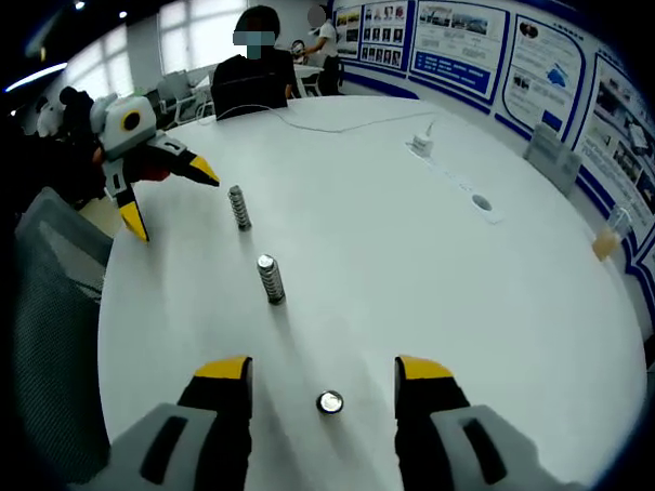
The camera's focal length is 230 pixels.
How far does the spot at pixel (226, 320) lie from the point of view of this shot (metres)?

0.186

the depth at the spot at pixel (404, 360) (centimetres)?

9.4

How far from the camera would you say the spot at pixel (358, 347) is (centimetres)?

17.7

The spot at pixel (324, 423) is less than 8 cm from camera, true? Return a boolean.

False

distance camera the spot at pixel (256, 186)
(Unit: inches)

12.5

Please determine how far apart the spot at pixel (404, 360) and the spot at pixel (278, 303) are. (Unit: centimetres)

13.4

